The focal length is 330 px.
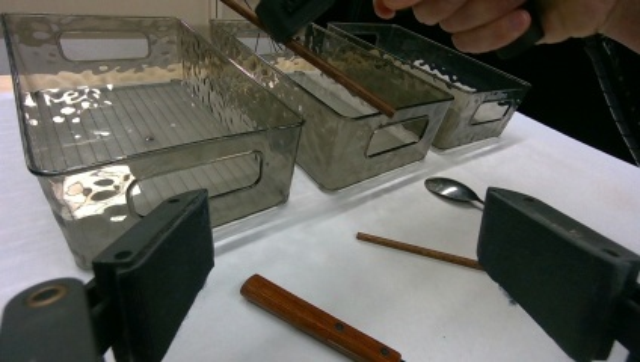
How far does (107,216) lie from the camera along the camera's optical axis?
0.581 feet

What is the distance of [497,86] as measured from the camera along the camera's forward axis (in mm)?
459

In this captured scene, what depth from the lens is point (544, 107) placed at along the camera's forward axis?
30.41 inches

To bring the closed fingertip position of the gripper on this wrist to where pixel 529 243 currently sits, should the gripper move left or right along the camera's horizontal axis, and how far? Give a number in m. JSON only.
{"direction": "right", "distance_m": 0.039}

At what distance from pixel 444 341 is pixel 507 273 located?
145 mm

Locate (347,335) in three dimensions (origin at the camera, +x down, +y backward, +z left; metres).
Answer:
(0.086, -0.181, -0.015)

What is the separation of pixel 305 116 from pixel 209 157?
10.9cm

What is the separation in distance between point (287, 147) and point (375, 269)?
4.26 inches

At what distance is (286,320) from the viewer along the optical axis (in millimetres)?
188

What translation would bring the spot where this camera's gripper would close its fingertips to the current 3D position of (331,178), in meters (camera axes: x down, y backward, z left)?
(-0.010, -0.171, 0.000)

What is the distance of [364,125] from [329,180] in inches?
2.25

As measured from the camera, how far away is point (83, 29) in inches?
13.11

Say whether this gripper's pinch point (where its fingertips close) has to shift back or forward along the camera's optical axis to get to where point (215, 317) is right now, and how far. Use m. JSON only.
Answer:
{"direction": "forward", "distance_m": 0.074}

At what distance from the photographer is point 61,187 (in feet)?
0.508

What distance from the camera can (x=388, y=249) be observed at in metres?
0.255

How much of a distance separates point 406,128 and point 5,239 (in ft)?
1.126

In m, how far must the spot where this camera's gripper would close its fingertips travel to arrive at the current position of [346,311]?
0.119

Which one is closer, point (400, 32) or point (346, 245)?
point (346, 245)

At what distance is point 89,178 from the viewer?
160 millimetres

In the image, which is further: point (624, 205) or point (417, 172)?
point (624, 205)

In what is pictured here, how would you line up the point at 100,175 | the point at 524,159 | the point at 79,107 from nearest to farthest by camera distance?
the point at 100,175 → the point at 79,107 → the point at 524,159

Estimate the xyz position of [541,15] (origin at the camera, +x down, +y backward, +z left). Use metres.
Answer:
(-0.086, -0.168, -0.115)

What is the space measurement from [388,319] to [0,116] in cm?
37.4

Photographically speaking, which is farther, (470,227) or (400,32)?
(400,32)

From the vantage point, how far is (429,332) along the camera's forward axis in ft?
0.672

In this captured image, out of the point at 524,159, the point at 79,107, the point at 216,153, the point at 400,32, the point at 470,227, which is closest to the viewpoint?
the point at 216,153

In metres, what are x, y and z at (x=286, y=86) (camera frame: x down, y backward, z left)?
(-0.085, -0.293, 0.030)
